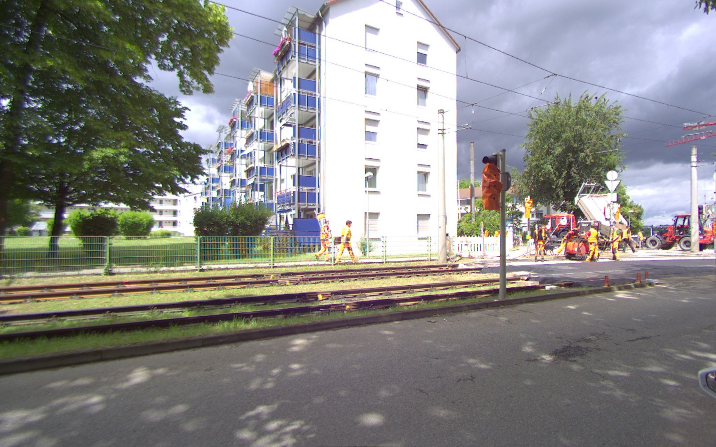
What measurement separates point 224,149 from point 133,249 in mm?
29853

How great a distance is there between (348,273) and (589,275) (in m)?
7.66

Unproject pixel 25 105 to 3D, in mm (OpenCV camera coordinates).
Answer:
(-10288, -3580, 11279)

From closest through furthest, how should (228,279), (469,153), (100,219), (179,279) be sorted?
(228,279) < (179,279) < (100,219) < (469,153)

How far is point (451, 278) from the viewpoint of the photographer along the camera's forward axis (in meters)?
12.0

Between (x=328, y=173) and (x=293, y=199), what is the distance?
2509 mm

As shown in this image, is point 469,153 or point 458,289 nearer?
point 458,289

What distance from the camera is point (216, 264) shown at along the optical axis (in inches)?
494

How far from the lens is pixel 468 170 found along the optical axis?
3064 cm

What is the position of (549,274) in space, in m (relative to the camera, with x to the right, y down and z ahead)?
(5.98, 1.47, 11.62)

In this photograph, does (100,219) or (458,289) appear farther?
(100,219)

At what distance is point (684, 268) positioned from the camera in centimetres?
1410

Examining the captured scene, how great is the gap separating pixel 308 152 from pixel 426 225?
356 inches

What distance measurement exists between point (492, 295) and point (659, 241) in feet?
100

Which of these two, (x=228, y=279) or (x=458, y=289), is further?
(x=228, y=279)

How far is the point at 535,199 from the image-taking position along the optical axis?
4985 centimetres

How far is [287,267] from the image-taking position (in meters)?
13.4

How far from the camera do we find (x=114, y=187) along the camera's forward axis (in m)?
13.5

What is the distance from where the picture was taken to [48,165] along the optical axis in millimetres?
11278

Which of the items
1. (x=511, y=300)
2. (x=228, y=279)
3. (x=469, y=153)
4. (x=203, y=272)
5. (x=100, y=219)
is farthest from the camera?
(x=469, y=153)

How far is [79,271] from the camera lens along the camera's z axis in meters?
10.6

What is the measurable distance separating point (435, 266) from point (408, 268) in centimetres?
118

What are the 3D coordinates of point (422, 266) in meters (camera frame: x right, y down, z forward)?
(2.52, 1.59, 14.90)
